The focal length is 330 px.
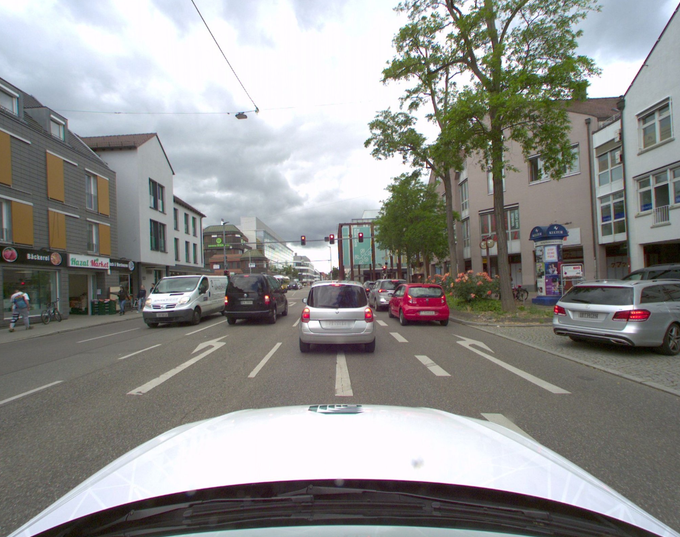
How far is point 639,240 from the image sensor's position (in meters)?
19.3

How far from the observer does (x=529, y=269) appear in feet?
87.5

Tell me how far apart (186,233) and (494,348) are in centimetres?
3667

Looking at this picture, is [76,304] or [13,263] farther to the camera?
[76,304]

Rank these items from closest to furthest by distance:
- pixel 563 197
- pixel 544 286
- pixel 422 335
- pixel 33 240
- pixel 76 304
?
pixel 422 335, pixel 33 240, pixel 544 286, pixel 76 304, pixel 563 197

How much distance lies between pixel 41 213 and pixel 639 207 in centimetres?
3157

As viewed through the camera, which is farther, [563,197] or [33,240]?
[563,197]

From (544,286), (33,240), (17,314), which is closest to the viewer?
(17,314)

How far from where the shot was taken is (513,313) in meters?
12.4

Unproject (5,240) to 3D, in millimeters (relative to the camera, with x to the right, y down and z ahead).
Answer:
(-14304, -1177, 13591)

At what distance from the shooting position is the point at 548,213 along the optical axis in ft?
84.5

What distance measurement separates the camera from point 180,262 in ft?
114

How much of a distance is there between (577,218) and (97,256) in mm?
31949

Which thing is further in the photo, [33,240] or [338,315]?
[33,240]

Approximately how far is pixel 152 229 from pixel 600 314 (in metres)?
27.7

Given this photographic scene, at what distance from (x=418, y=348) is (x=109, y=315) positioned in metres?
19.1

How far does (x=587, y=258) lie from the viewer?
78.4ft

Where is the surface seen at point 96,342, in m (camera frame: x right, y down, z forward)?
(-6.70, 2.03, 8.70)

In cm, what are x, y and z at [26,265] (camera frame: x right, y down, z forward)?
(-1409, -12, 1424)

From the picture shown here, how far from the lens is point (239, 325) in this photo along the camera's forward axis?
11.4 meters

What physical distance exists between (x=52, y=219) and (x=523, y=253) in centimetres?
3106

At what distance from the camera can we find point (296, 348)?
24.5 ft

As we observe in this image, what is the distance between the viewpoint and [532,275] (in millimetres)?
26486
